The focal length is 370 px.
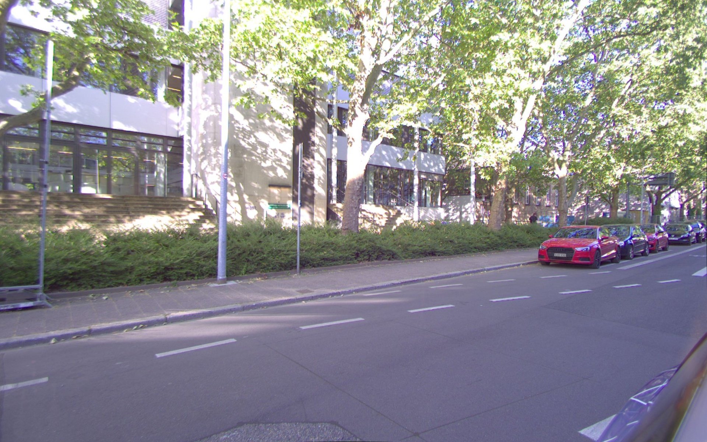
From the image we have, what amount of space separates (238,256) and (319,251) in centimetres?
228

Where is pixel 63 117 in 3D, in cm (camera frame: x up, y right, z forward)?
(431, -1286, 1651)

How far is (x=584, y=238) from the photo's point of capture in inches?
483

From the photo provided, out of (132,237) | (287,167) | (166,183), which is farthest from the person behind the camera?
(166,183)

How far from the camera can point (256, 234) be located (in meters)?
9.33

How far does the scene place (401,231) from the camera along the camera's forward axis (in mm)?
14006

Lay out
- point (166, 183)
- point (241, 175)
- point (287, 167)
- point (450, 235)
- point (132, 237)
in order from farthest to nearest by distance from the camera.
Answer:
1. point (166, 183)
2. point (287, 167)
3. point (241, 175)
4. point (450, 235)
5. point (132, 237)

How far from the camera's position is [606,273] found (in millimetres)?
10506

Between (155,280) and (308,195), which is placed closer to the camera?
(155,280)

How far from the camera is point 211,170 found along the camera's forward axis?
16.5 m

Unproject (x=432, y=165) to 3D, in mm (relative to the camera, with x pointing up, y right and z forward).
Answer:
(4510, 7651, 33465)

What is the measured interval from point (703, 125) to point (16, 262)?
1679 inches

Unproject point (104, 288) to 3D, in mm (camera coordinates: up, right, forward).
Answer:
(-1275, -4525, 6776)

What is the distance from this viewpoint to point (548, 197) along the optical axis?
185 feet

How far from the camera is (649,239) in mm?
18423

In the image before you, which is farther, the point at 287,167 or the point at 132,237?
the point at 287,167

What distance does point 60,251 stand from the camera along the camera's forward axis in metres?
6.70

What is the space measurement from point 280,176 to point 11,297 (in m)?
13.1

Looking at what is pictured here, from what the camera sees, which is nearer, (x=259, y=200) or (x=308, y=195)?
(x=259, y=200)

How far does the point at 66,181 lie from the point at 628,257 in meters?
25.0

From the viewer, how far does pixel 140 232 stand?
8335mm

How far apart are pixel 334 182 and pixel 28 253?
16.0 m

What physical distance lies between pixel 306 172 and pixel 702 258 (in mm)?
17331
